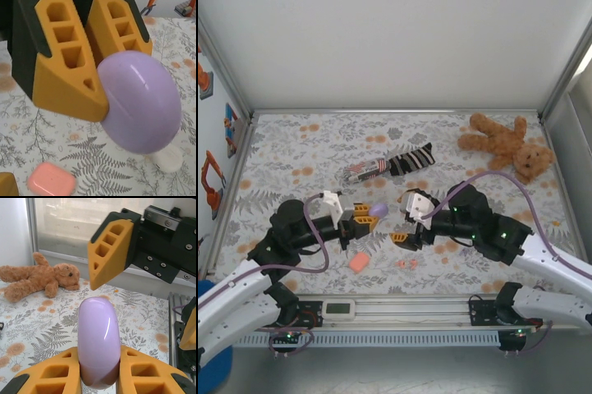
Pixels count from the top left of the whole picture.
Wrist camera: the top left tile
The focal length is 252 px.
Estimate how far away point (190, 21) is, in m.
0.728
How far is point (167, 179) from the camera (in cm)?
39.2
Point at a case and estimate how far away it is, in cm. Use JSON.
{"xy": [141, 103], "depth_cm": 10.2}
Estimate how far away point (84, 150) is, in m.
0.397
